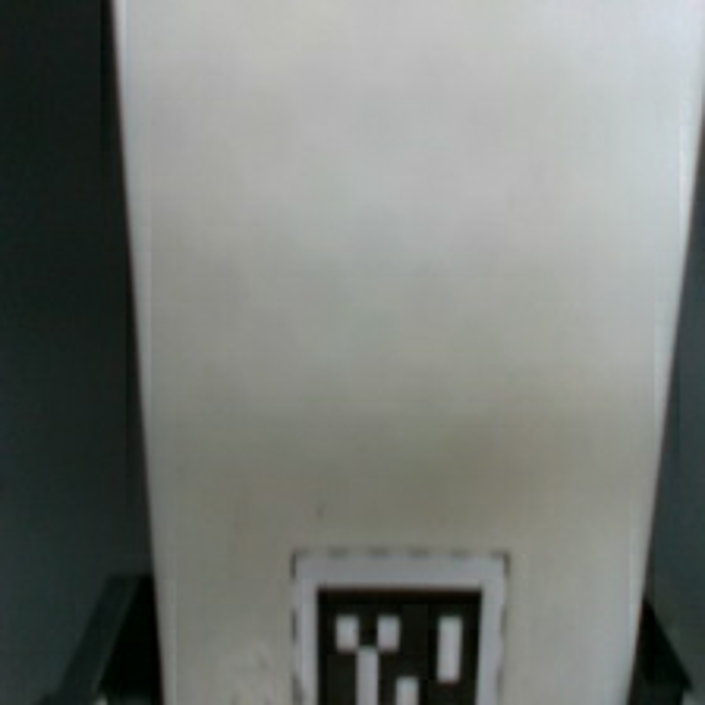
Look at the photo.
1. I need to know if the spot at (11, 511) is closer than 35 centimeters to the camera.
yes
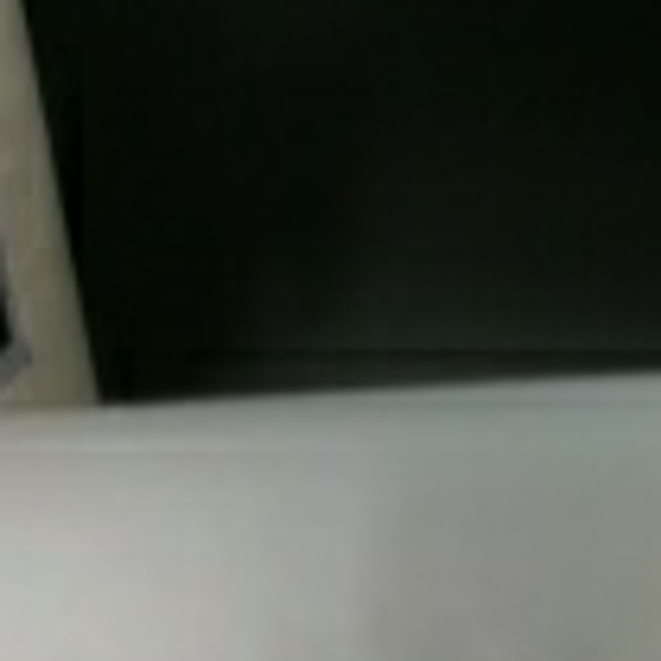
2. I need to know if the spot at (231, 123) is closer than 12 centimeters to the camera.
no
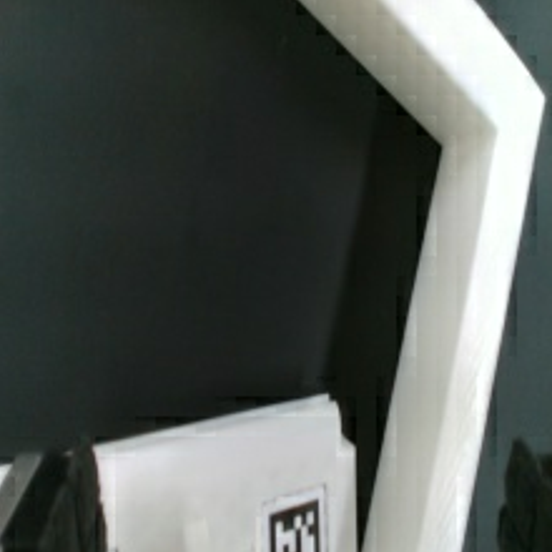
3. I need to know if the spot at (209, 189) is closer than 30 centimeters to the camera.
yes
